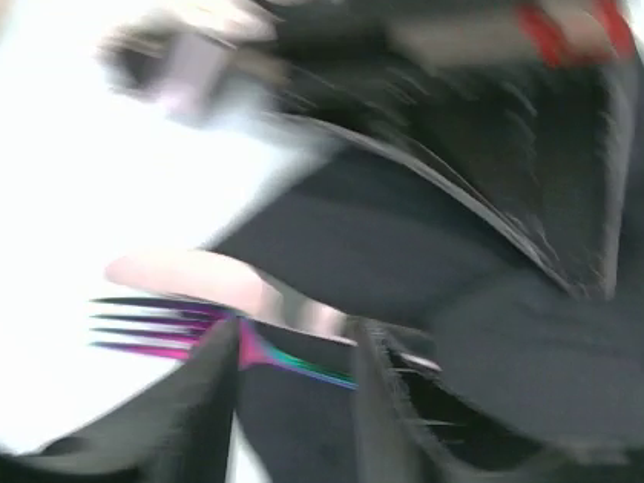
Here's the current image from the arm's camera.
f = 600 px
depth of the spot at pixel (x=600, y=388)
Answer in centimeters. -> 20.0 cm
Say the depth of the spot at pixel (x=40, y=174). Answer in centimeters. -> 29.3 cm
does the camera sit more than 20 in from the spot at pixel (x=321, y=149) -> no
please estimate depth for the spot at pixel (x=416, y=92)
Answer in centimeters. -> 17.1 cm
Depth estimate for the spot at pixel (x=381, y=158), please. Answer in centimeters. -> 23.3 cm
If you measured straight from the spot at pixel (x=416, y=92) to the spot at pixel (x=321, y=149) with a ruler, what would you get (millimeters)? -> 77 mm
